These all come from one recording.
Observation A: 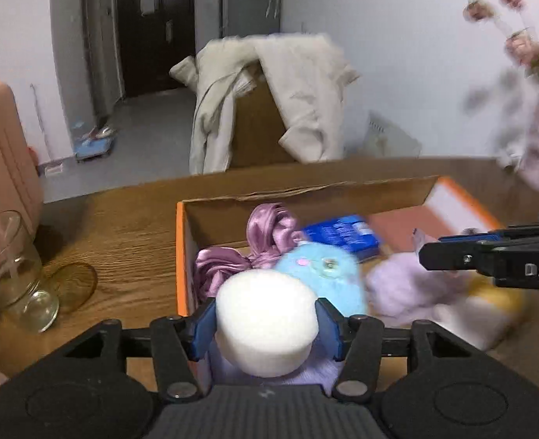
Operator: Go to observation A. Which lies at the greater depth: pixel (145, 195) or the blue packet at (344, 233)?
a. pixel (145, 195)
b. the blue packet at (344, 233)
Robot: a
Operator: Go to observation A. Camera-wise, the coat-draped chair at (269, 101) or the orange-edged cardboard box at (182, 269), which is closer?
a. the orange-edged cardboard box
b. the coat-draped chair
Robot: a
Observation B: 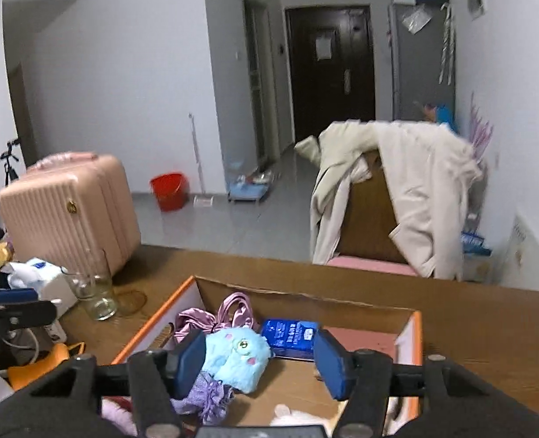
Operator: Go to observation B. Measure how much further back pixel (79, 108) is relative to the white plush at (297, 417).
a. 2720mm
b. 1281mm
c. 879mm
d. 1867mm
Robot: a
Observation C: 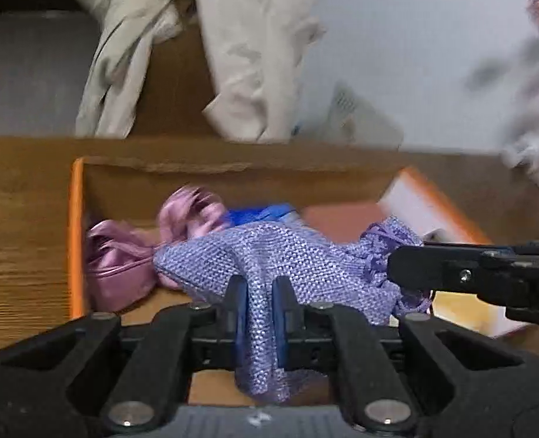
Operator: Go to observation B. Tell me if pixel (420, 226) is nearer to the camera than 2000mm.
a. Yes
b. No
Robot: a
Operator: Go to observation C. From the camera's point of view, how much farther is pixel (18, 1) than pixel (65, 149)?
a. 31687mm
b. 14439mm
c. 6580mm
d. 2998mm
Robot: d
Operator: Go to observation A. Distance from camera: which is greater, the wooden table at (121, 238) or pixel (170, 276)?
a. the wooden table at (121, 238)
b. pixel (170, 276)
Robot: a
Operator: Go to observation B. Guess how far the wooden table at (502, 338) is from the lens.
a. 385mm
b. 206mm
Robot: a
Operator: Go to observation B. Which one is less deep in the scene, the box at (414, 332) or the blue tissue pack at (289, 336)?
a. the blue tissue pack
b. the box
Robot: b
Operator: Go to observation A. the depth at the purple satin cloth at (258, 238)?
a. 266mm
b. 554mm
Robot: a
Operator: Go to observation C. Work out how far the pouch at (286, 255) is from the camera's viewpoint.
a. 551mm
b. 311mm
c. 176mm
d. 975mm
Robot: c
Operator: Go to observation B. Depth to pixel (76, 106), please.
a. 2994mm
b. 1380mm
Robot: a
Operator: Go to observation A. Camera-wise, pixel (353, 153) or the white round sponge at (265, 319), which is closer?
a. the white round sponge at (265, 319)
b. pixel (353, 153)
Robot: a
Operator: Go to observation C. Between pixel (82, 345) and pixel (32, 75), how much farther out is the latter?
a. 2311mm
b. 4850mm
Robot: a
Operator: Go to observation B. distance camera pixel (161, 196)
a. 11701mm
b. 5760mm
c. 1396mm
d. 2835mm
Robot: d
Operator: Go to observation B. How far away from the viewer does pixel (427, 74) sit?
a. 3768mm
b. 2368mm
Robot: b
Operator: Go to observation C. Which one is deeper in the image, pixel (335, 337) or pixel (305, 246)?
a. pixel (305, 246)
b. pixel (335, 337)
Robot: a
